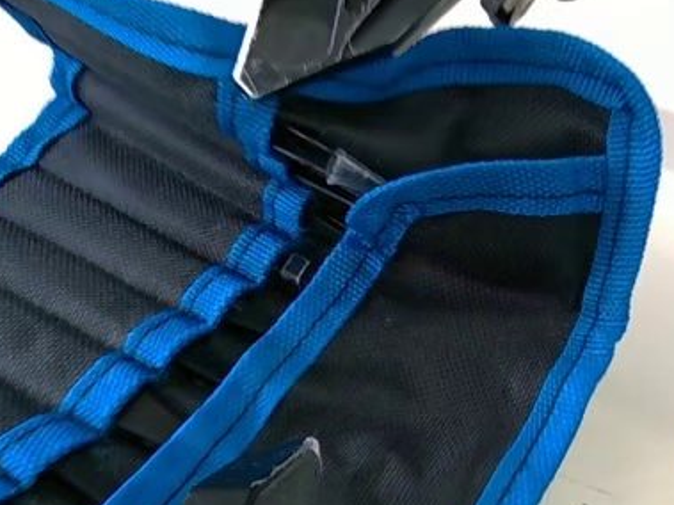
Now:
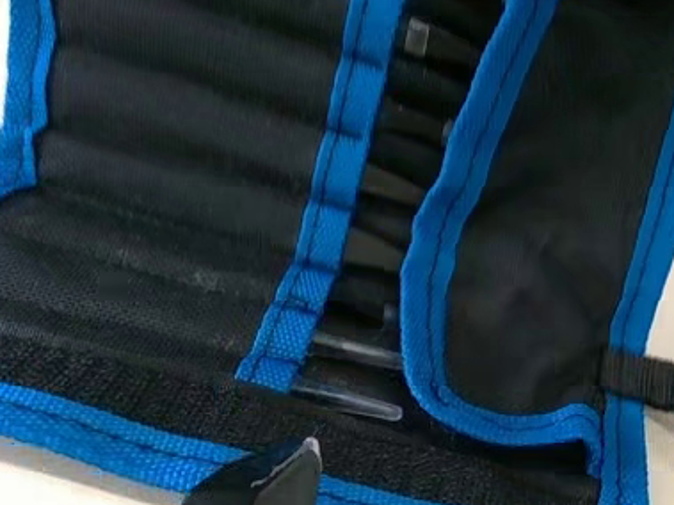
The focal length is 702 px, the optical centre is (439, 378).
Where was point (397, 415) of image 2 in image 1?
moved
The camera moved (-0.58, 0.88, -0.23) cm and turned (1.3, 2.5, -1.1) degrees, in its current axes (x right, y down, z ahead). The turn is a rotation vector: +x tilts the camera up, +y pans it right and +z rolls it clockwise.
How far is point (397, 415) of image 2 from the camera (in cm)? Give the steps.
In image 1: it moved, so can't triangulate
Estimated depth ≈ 16.3 cm
